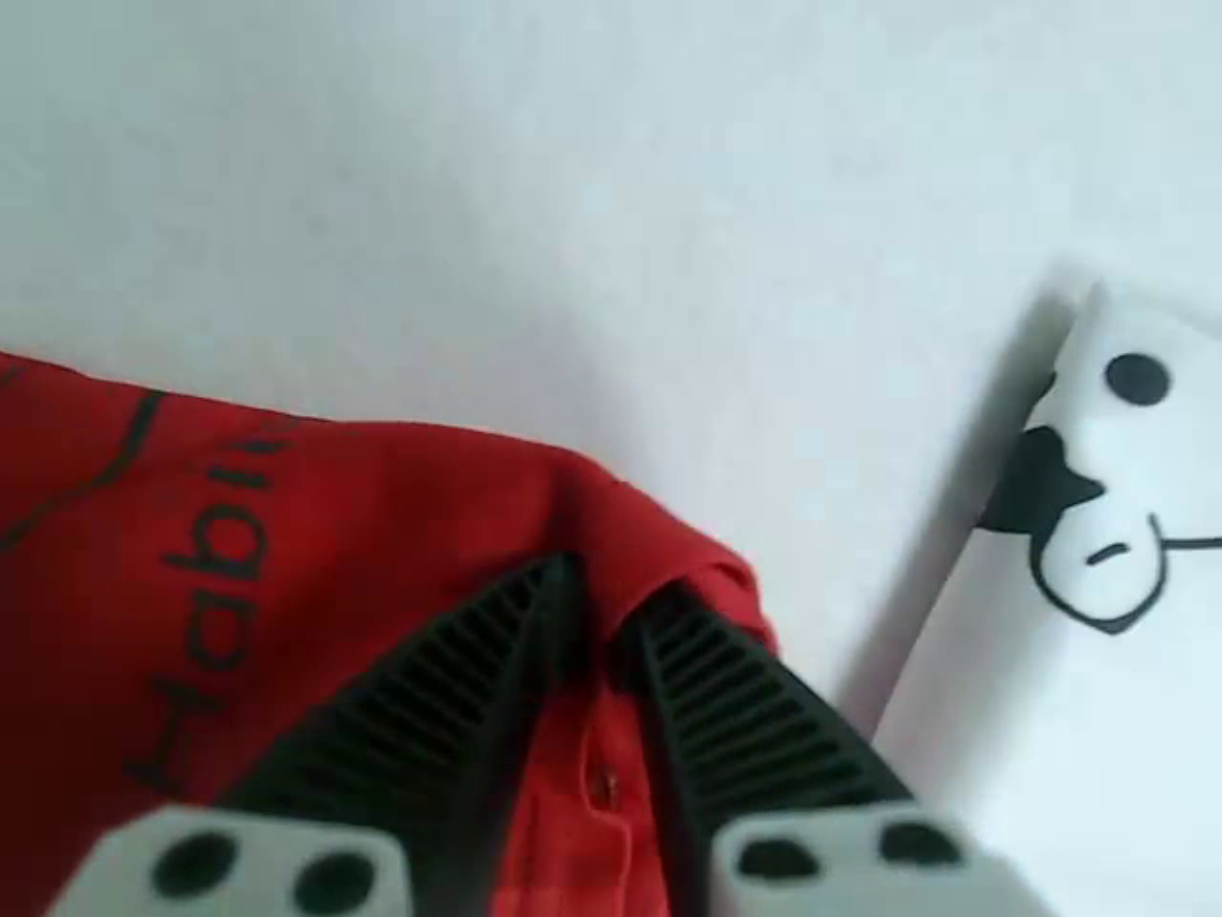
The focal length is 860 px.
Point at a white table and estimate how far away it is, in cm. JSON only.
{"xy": [575, 191], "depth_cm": 16.5}
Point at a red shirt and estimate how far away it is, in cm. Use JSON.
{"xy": [289, 545], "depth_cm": 14.6}
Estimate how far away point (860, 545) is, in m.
0.177
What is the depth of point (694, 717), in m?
0.096
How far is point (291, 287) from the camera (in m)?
0.165
